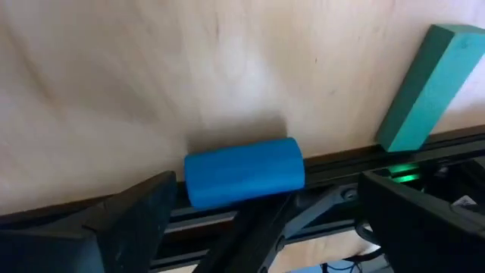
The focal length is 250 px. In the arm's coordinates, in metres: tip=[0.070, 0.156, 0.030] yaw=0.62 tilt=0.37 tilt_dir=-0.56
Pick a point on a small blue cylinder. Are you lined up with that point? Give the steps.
Small blue cylinder: at (241, 173)
Where the gripper would land: (253, 130)
Offset right in the image ≈ -0.010 m
Offset up in the image ≈ -0.010 m
Image right, in the arm's axes = (cos(yaw), sin(yaw)) = (cos(0.62), sin(0.62)) = (0.814, 0.581)
Image up, in the arm's axes = (-sin(yaw), cos(yaw)) = (-0.581, 0.814)
Move = offset right × image right + offset up × image up = -0.010 × (0.814, 0.581) + (-0.010) × (-0.581, 0.814) = (-0.002, -0.014) m
Goal = tip + move = (0.070, 0.156) + (-0.002, -0.014) = (0.068, 0.142) m
Length of the move = √((-0.002)² + (-0.014)²) = 0.014 m
Lined up (within 0.02 m)? 0.014 < 0.02, so yes
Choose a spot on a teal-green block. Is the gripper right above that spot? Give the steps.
Teal-green block: at (452, 49)
Where the gripper would land: (253, 130)
Offset right in the image ≈ 0.090 m
Offset up in the image ≈ 0.044 m
Image right, in the arm's axes = (cos(yaw), sin(yaw)) = (cos(0.62), sin(0.62)) = (0.814, 0.581)
Image up, in the arm's axes = (-sin(yaw), cos(yaw)) = (-0.581, 0.814)
Move = offset right × image right + offset up × image up = 0.090 × (0.814, 0.581) + 0.044 × (-0.581, 0.814) = (0.048, 0.088) m
Goal = tip + move = (0.070, 0.156) + (0.048, 0.088) = (0.118, 0.244) m
Length of the move = √(0.048² + 0.088²) = 0.100 m
Lined up (within 0.02 m)? 0.100 ≥ 0.02, so no
